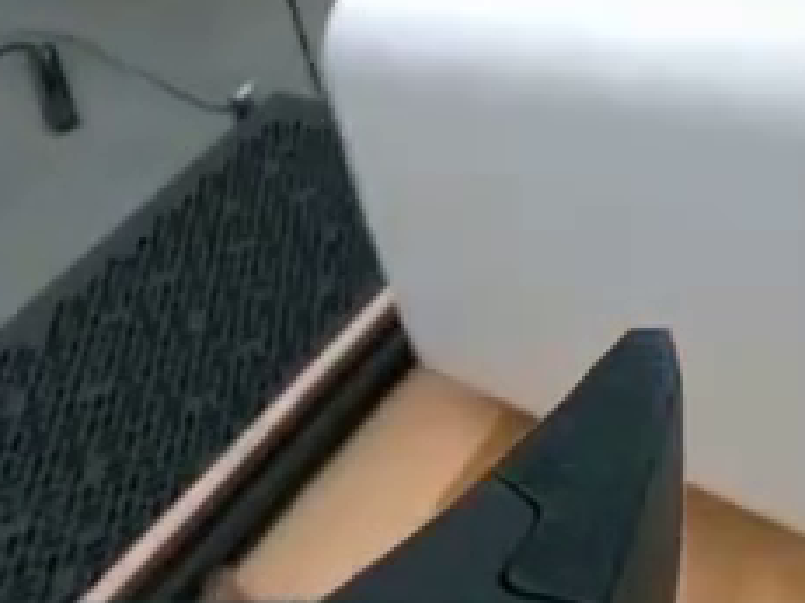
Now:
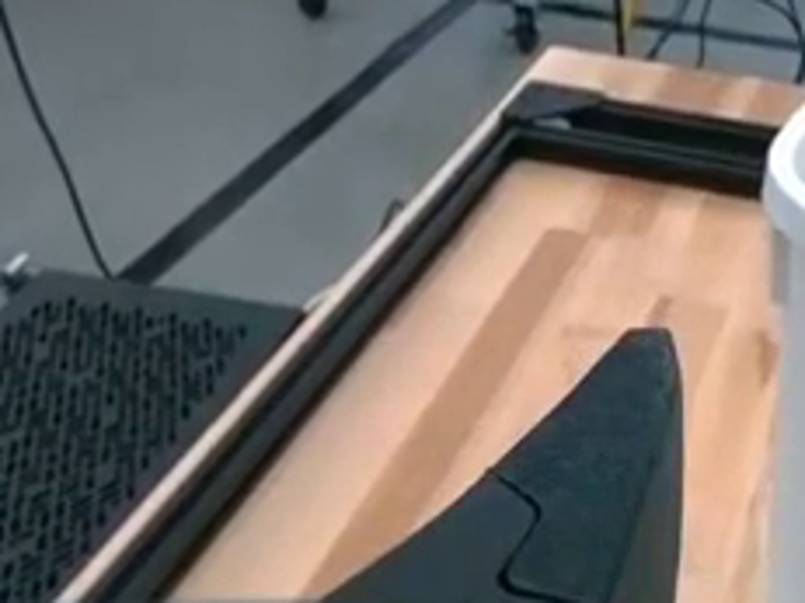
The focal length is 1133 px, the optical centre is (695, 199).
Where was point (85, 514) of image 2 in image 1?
[306, 323]
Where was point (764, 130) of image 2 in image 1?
out of view
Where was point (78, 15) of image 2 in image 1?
out of view
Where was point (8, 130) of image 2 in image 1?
out of view
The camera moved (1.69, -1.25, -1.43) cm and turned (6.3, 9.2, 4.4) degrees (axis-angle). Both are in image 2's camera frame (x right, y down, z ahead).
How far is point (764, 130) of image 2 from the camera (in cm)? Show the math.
Match in image 1: out of view, so can't triangulate
Estimated depth ≈ 81.1 cm
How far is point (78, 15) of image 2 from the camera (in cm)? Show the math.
Match in image 1: out of view, so can't triangulate
Estimated depth ≈ 275.1 cm
